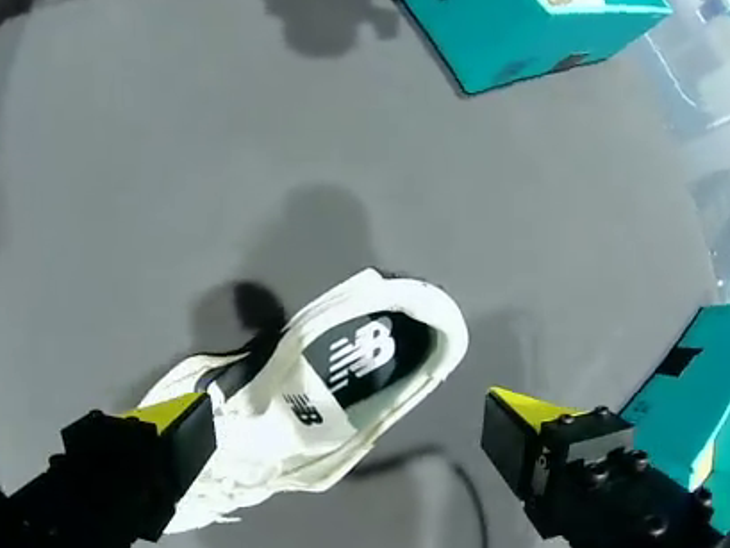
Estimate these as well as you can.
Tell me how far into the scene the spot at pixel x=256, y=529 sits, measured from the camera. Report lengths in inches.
about 10.4 in
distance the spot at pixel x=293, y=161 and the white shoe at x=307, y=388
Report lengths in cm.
about 18.5 cm
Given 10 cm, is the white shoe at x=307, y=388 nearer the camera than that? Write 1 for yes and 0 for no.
0
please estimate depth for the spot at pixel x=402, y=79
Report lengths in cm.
about 32.1 cm
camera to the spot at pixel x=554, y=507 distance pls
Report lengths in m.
about 0.064 m
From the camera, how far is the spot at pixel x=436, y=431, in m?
about 0.305 m
